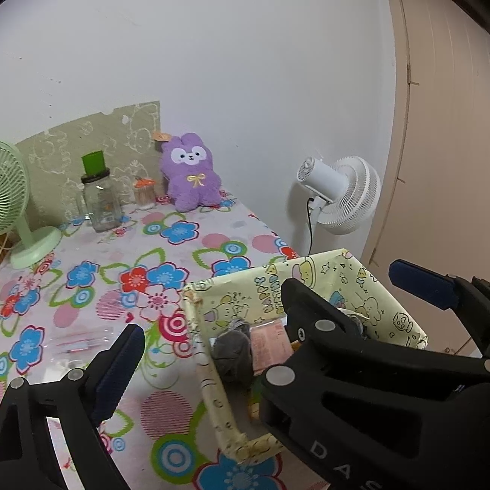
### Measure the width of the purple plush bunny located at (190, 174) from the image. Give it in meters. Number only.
0.122

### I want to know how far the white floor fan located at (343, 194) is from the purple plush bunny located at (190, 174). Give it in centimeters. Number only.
47.5

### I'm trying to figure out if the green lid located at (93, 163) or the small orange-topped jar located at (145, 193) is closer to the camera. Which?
green lid

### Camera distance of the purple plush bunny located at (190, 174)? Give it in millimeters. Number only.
520

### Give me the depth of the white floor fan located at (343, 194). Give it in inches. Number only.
25.7

